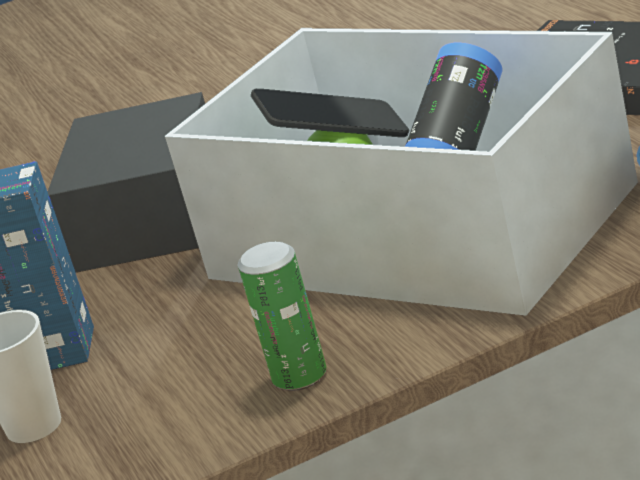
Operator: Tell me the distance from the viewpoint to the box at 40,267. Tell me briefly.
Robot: Maybe 1.73 metres.
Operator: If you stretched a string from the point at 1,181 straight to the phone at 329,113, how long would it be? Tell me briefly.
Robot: 0.34 metres
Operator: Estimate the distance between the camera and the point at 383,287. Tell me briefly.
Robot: 1.75 metres from the camera.
